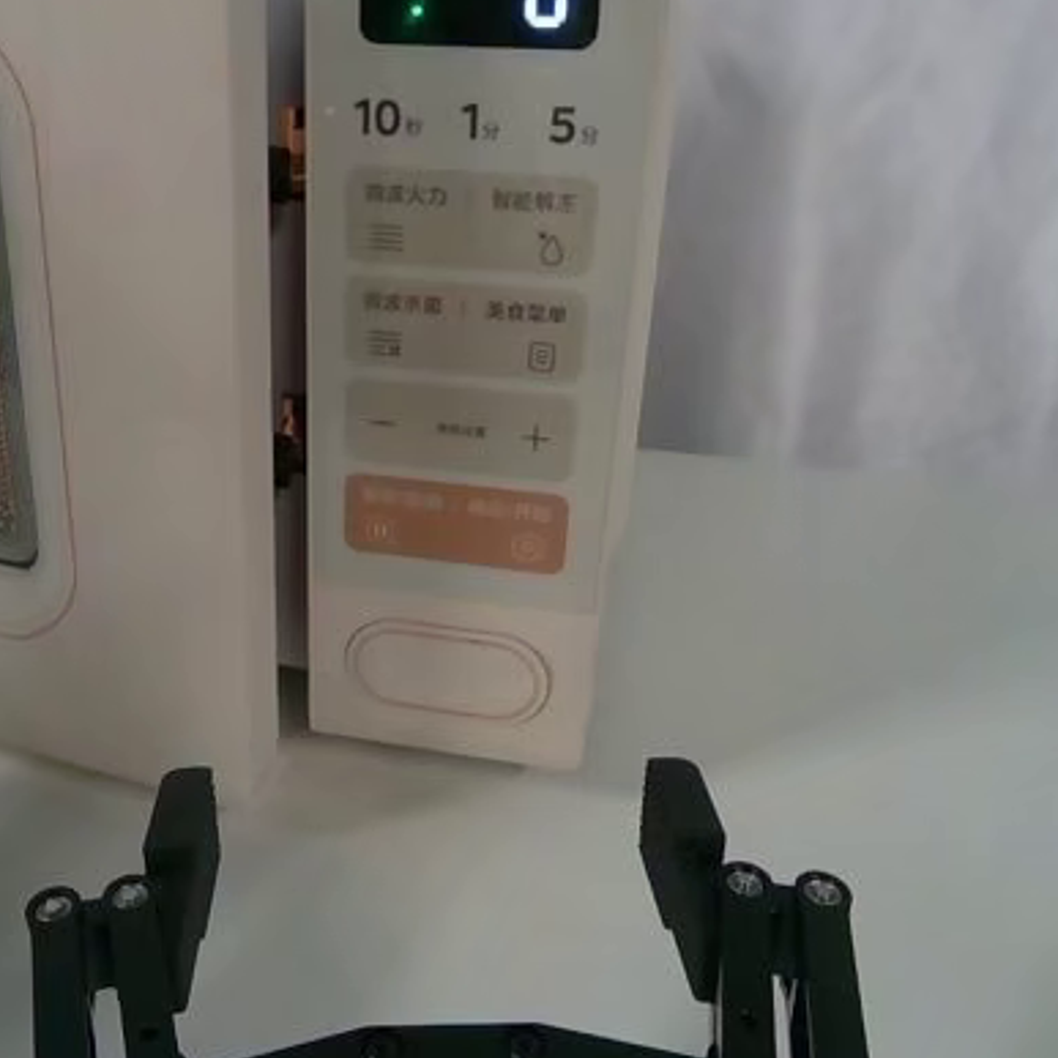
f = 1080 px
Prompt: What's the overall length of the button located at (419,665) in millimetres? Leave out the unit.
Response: 57

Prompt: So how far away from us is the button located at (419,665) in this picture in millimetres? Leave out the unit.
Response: 301

